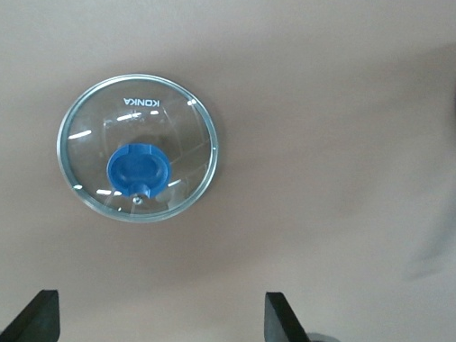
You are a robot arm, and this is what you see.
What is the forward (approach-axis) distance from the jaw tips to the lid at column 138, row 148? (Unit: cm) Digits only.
17.5
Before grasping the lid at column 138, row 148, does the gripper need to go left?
Yes.
